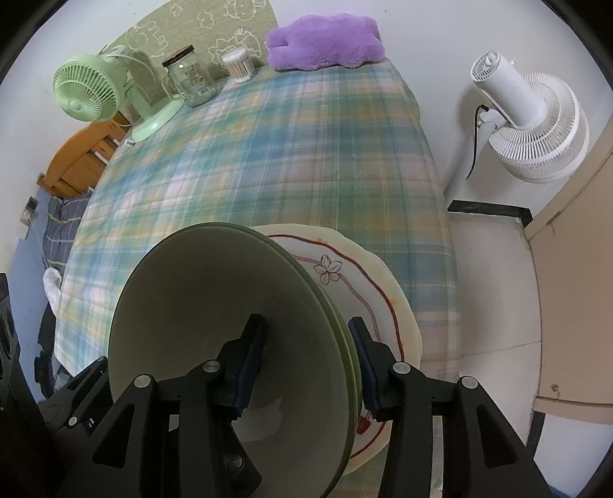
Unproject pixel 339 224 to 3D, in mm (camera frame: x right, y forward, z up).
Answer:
(33, 220, 36)

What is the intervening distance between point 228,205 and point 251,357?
215mm

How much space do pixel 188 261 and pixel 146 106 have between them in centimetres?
58.6

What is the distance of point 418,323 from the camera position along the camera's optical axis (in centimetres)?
17.5

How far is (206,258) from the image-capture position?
0.318ft

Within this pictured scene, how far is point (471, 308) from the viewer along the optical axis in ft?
2.579

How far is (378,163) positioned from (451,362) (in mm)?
211

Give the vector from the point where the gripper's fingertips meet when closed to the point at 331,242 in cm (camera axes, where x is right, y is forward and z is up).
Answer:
(1.8, 3.4, 5.0)

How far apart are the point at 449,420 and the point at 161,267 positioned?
13.7cm

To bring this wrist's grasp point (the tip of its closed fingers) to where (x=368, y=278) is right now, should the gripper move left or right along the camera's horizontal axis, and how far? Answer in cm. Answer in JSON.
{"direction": "right", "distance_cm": 4.0}

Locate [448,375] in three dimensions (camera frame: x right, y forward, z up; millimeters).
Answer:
(119, 153, -94)

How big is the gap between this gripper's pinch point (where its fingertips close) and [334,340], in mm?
74

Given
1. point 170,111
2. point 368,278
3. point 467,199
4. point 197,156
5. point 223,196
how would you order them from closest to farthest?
point 368,278 < point 223,196 < point 197,156 < point 170,111 < point 467,199

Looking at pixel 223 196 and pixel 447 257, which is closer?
pixel 447 257

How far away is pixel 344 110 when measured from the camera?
0.913ft

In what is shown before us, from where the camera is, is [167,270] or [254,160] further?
[254,160]

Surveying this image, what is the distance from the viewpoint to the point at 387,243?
0.667 feet

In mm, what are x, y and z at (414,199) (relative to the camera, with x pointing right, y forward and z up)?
(110, 212, 63)

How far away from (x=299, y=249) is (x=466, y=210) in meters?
1.061

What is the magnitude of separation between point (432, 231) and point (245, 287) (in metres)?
0.179

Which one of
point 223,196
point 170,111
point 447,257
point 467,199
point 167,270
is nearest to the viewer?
point 167,270

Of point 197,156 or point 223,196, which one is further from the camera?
point 197,156

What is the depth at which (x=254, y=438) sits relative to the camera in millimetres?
102

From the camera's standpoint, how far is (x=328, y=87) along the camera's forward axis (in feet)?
1.012

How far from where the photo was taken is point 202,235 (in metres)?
0.086

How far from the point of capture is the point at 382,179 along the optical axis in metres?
0.227

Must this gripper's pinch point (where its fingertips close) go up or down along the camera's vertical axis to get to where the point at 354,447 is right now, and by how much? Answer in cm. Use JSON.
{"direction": "down", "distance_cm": 7.9}
